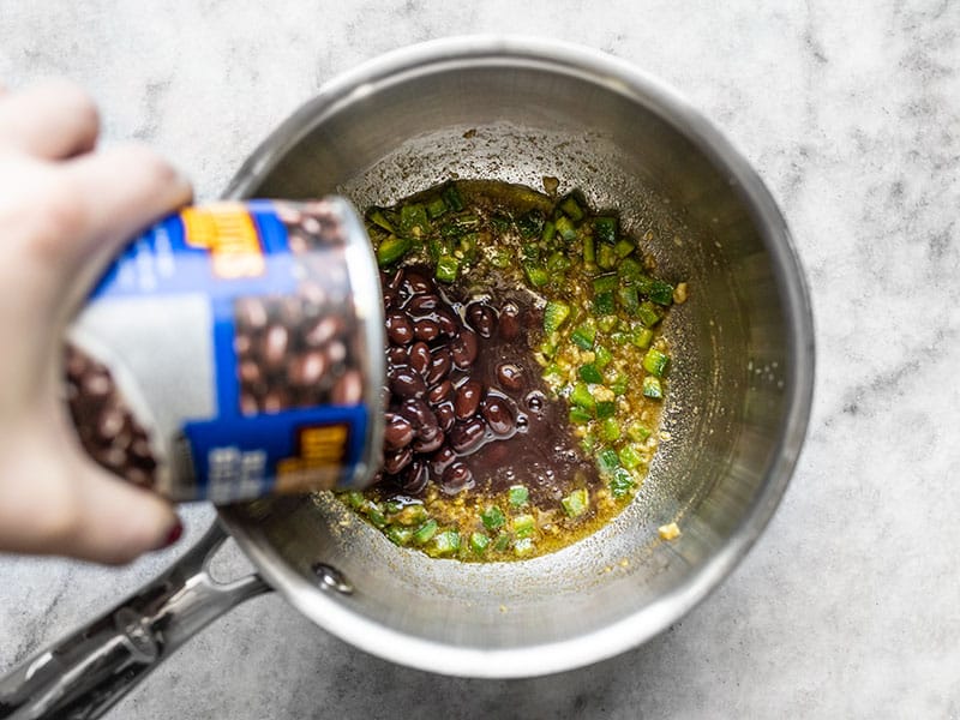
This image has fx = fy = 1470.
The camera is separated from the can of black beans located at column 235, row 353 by 0.36 m.
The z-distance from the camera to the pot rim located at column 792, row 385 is 0.43 m.
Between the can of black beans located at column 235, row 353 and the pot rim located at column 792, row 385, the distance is 0.17 m.
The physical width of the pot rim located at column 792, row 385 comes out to 0.18 m.
